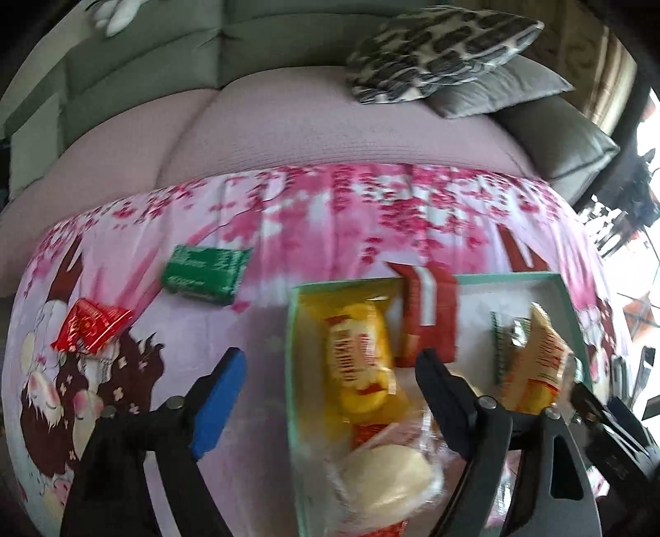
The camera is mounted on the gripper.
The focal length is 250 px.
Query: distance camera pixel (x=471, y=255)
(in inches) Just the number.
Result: 9.3
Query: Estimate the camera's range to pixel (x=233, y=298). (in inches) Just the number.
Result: 7.8
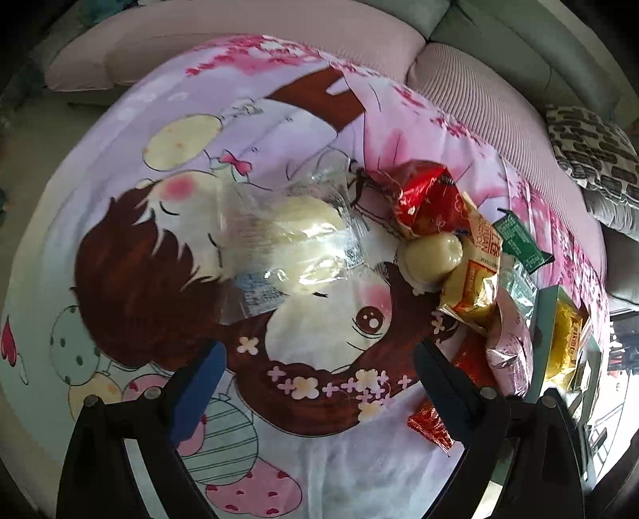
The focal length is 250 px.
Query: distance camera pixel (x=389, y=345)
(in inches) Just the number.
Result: 6.3
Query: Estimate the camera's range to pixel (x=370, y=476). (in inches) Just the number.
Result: 5.3
